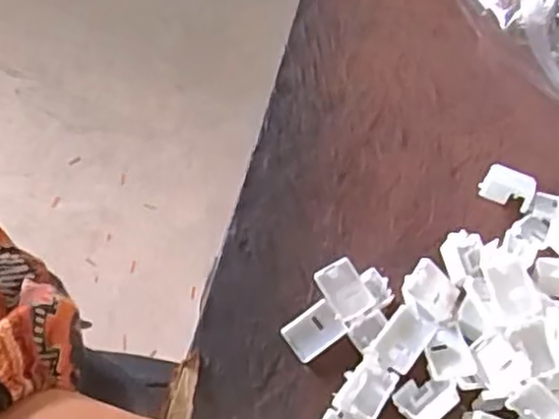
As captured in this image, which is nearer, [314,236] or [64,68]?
[314,236]

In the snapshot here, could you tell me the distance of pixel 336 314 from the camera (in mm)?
326

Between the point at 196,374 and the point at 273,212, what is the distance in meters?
0.092

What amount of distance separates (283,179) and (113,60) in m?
1.056

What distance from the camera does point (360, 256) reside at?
14.08 inches

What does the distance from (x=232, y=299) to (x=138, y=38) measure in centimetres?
115.2

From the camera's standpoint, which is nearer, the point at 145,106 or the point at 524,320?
the point at 524,320

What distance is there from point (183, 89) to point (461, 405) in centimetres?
108.2

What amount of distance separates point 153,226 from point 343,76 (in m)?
0.828

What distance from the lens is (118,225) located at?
118.5 centimetres

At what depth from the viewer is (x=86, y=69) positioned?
4.348ft

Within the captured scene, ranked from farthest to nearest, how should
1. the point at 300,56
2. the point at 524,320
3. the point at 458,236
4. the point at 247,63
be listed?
the point at 247,63
the point at 300,56
the point at 458,236
the point at 524,320

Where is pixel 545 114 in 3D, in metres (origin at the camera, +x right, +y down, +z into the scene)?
(0.149, -0.053, 0.389)

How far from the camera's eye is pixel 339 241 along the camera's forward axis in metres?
0.363

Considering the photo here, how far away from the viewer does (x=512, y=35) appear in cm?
40.1

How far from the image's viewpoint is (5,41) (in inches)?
52.10

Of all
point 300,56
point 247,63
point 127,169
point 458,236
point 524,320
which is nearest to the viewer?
point 524,320

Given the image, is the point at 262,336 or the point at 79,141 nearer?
the point at 262,336

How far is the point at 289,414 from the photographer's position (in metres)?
0.323

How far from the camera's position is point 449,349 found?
323mm

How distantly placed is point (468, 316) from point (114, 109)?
106.7 cm

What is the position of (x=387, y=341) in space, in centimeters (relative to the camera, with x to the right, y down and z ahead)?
(5.0, 6.2, 32.2)

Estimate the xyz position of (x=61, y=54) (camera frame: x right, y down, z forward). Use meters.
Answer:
(-0.418, -0.297, 1.325)
